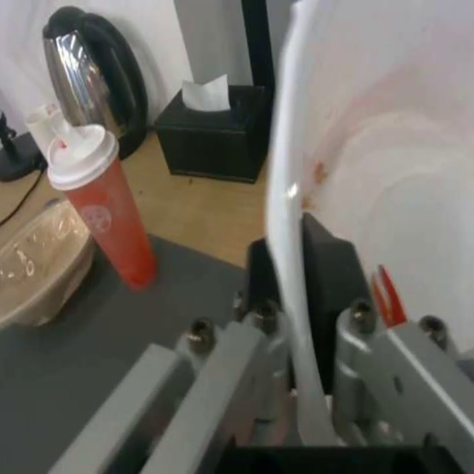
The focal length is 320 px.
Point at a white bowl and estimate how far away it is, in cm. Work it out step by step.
Location: (40, 267)
Opposite edges: (2, 247), (61, 306)
Size in pixels = sqrt((61 - 2)**2 + (306 - 247)**2) = 83 px
Actual size ~ 13.0 cm
Distance = focal length * actual size / size in pixels = 320 * 13.0 / 83 = 50.1 cm
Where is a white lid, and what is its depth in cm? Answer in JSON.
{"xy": [75, 165], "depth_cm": 38.9}
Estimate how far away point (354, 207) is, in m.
0.186
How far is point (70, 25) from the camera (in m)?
0.631
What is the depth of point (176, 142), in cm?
63.3
